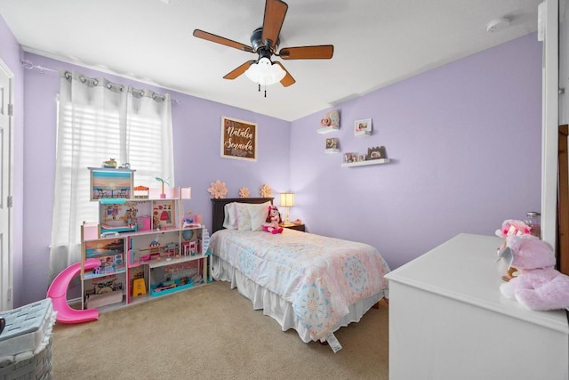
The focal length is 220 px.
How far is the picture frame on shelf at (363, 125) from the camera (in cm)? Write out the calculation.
Endpoints: (354, 127), (372, 127)
True size ≈ 26.9 cm
Apparent size = 372 − 354 = 18 px
Distance from the camera = focal length × true size / apparent size = 220 × 26.9 / 18 = 328.8 cm
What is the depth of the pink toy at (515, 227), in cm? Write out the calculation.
Endpoints: (495, 231), (530, 227)
True size ≈ 19.6 cm
Apparent size = √((530 − 495)² + (231 − 227)²) = 35 px
Distance from the camera = focal length × true size / apparent size = 220 × 19.6 / 35 = 123.2 cm
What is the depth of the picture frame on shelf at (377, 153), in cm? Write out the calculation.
Endpoints: (366, 156), (386, 154)
True size ≈ 28.8 cm
Apparent size = √((386 − 366)² + (156 − 154)²) = 20 px
Distance from the camera = focal length × true size / apparent size = 220 × 28.8 / 20 = 316.8 cm
